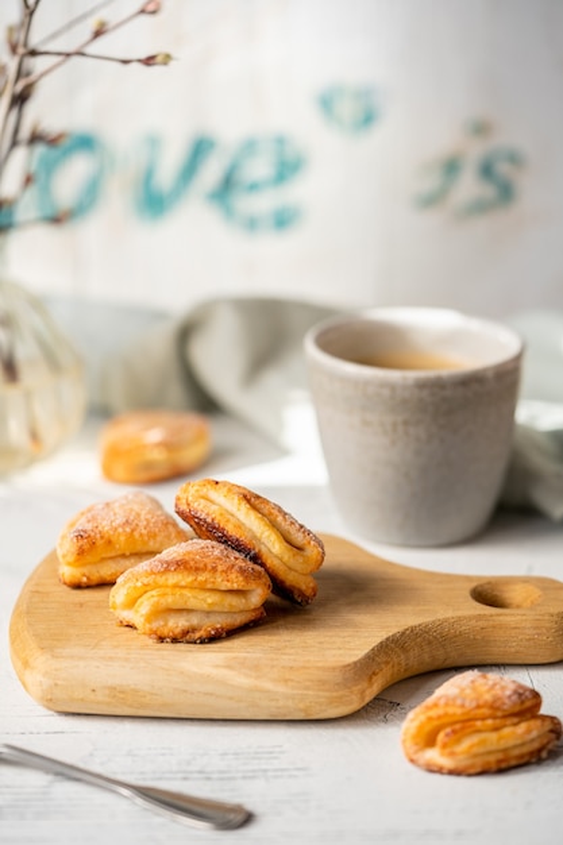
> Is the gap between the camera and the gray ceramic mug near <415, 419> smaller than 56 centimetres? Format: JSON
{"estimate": false}
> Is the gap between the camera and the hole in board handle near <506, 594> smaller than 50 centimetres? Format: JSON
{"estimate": false}
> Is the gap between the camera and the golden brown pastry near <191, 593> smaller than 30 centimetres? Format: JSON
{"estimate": false}
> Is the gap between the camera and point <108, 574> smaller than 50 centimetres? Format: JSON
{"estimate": false}
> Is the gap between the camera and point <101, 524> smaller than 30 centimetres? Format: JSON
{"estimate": false}
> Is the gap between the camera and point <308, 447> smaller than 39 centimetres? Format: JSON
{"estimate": false}
